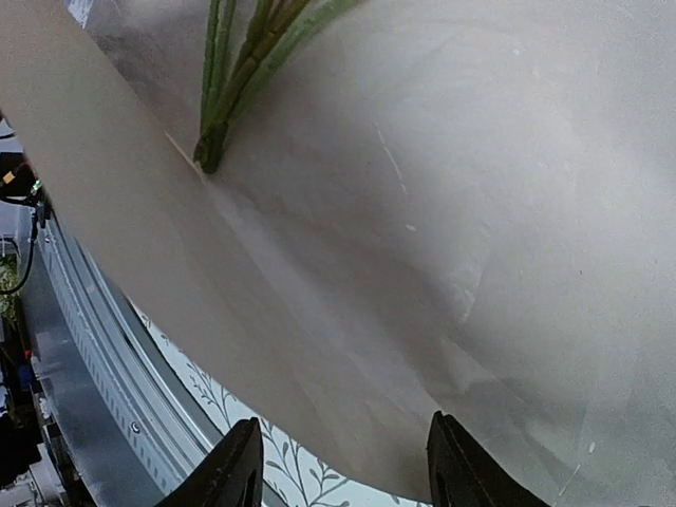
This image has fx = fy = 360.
- the paper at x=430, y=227 left-right relation to gripper: Right
- axial distance tip to the paper: 38 mm
